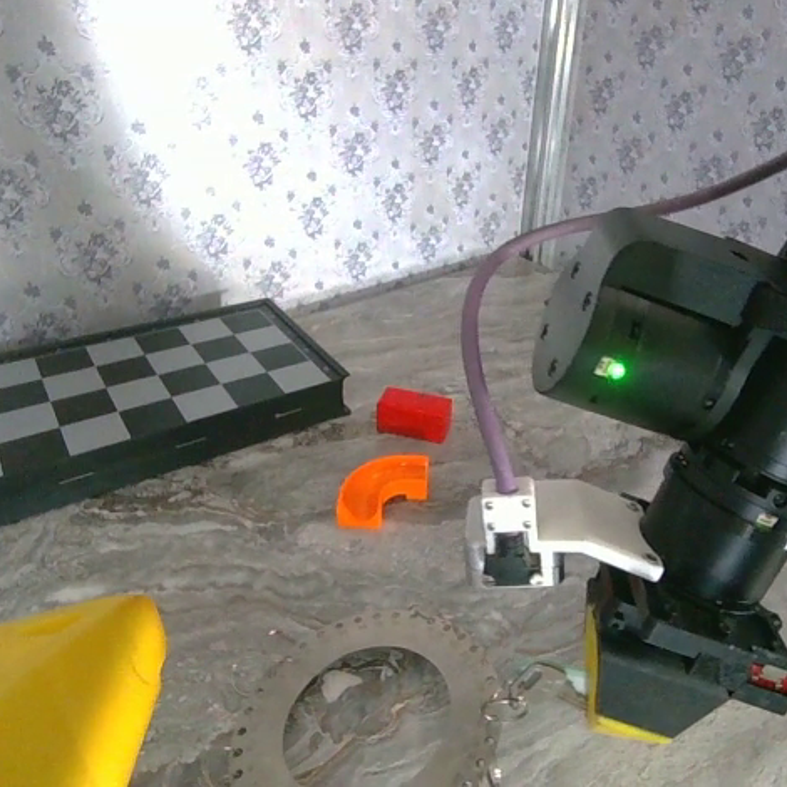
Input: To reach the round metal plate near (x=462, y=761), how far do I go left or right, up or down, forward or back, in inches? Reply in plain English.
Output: About 0.5 in to the left, 9.7 in down and 5.9 in forward.
